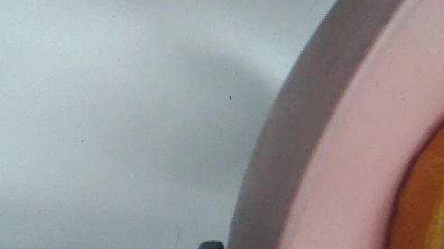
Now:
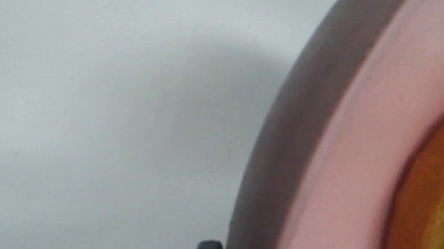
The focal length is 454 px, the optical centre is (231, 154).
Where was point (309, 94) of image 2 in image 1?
moved
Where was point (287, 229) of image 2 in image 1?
moved
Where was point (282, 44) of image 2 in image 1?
[121, 208]
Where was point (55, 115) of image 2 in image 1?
out of view
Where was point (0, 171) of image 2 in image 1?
out of view
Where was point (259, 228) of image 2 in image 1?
moved
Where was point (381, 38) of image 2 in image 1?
moved
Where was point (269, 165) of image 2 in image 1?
moved
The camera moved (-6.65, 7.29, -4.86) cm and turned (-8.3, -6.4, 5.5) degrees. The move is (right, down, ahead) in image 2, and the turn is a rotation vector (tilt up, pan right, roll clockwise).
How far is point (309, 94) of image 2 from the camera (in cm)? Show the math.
Same point in image 1: it moved, so can't triangulate
Depth by eye ≈ 8.5 cm
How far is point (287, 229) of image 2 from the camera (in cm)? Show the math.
Same point in image 1: it moved, so can't triangulate
Depth by eye ≈ 8.3 cm
